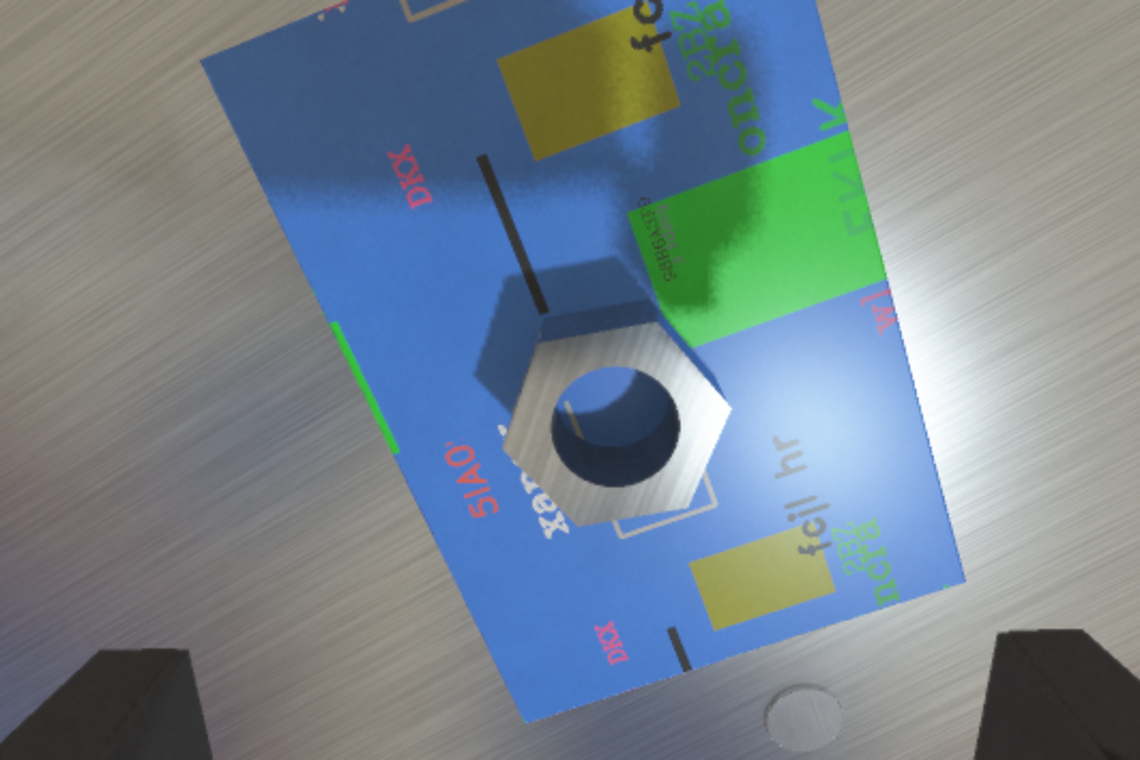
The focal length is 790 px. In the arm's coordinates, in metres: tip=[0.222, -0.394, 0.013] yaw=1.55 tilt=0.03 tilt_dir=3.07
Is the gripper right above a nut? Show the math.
Nut: pixel (638, 464)
Spot straight below the gripper: (593, 431)
Offset right in the picture ≈ 0.009 m
Offset up in the picture ≈ -0.002 m
Picture right, in the arm's axes = (cos(yaw), sin(yaw)) = (cos(1.55), sin(1.55)) = (0.021, 1.000)
Picture up, in the arm's axes = (-sin(yaw), cos(yaw)) = (-1.000, 0.021)
Move = offset right · picture right + offset up · picture up = 0.009 · (0.021, 1.000) + (-0.002) · (-1.000, 0.021) = (0.002, 0.009) m
Target = tip + move = (0.222, -0.394) + (0.002, 0.009) = (0.224, -0.385) m
Length of the move = √(0.002² + 0.009²) = 0.009 m
Lined up (within 0.02 m)? 0.009 < 0.02, so yes
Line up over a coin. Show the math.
Coin: pixel (804, 718)
Spot straight below the gripper: (593, 431)
Offset right in the picture ≈ 0.066 m
Offset up in the picture ≈ -0.119 m
Picture right, in the arm's axes = (cos(yaw), sin(yaw)) = (cos(1.55), sin(1.55)) = (0.021, 1.000)
Picture up, in the arm's axes = (-sin(yaw), cos(yaw)) = (-1.000, 0.021)
Move = offset right · picture right + offset up · picture up = 0.066 · (0.021, 1.000) + (-0.119) · (-1.000, 0.021) = (0.120, 0.064) m
Target = tip + move = (0.222, -0.394) + (0.120, 0.064) = (0.342, -0.330) m
Length of the move = √(0.120² + 0.064²) = 0.136 m
Lined up before moving (within 0.02 m)? 0.136 ≥ 0.02, so no
